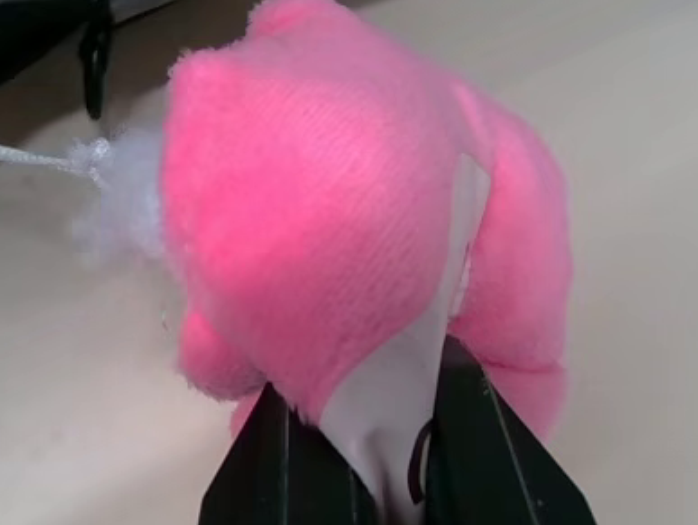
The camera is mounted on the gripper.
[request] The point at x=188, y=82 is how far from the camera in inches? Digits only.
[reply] 2.6
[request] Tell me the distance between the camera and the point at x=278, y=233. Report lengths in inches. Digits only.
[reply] 2.5
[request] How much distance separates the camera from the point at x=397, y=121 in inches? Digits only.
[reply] 2.6
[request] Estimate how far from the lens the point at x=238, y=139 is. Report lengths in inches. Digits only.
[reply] 2.6
